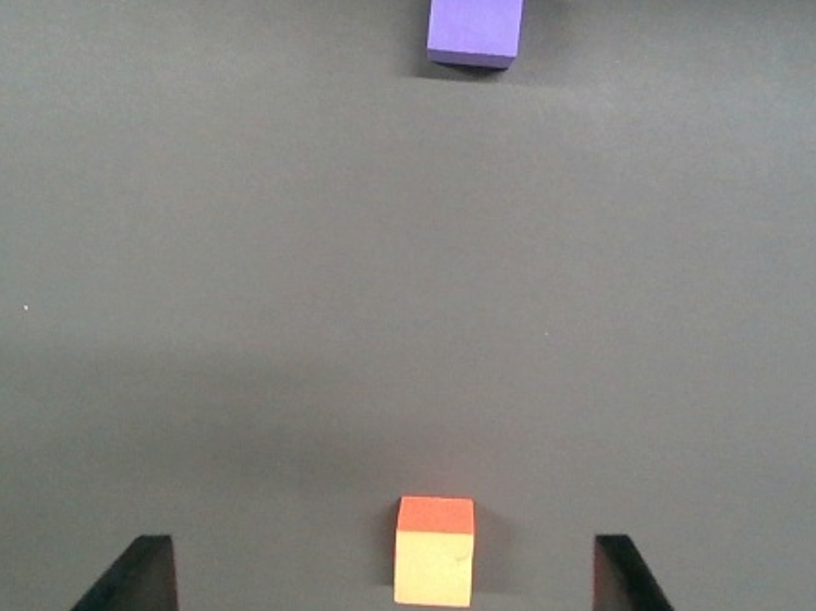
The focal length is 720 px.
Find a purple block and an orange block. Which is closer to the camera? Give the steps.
Purple block: at (476, 10), depth ≈ 47.5 cm
Orange block: at (435, 527), depth ≈ 55.7 cm
Depths: 47.5 < 55.7
Answer: purple block
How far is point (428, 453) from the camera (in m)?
0.60
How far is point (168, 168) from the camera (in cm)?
56.4
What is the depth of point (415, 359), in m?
0.58
